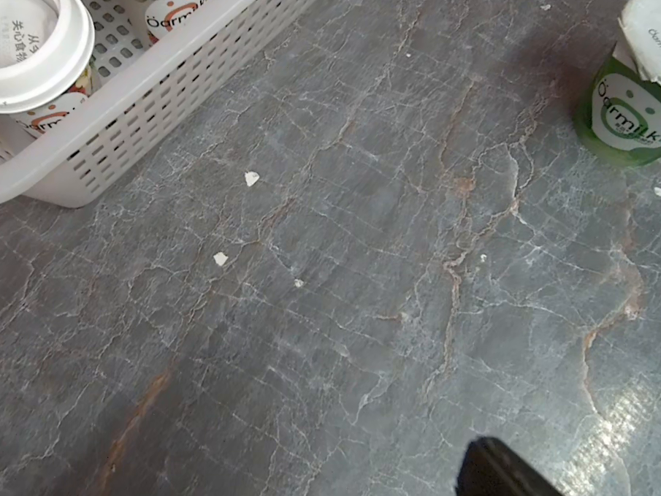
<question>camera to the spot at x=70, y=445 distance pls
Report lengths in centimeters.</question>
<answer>22.7</answer>
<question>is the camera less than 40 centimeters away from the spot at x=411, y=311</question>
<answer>yes</answer>
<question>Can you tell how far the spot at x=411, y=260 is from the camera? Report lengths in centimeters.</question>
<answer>27.6</answer>
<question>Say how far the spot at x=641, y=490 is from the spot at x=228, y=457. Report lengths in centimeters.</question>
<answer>17.7</answer>
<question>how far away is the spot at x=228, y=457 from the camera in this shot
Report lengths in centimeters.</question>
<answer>23.6</answer>
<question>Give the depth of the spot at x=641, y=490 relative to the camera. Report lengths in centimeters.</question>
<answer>25.5</answer>
